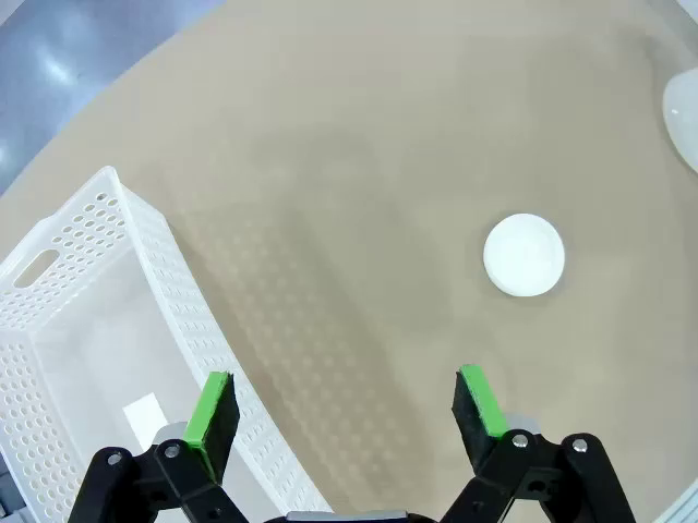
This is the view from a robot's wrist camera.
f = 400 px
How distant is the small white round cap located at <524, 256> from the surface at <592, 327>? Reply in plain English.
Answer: About 7.3 centimetres apart.
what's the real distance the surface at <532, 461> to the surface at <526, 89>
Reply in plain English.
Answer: Around 26.8 centimetres.
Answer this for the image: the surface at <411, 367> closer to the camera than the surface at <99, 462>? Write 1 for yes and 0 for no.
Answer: 0
